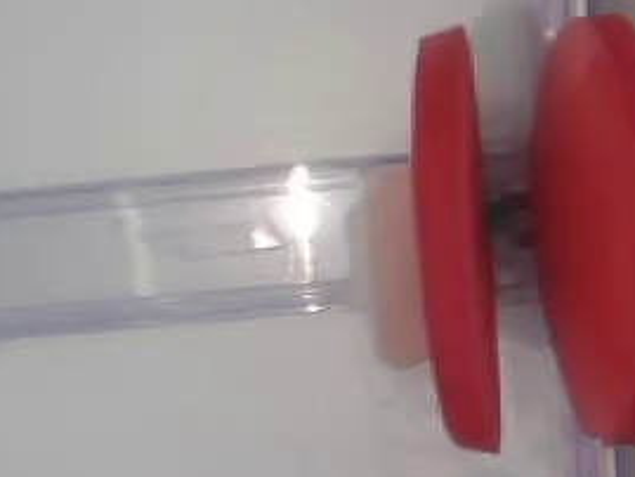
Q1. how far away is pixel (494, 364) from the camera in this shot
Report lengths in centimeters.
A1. Roughly 20.0 cm

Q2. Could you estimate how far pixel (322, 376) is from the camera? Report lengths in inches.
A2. Roughly 10.9 in

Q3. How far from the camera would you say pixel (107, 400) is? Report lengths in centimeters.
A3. Roughly 28.8 cm

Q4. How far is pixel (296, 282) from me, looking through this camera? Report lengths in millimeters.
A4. Roughly 274 mm

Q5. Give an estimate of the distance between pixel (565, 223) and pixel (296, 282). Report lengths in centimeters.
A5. Roughly 8.5 cm

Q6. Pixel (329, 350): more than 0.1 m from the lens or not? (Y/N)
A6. Y

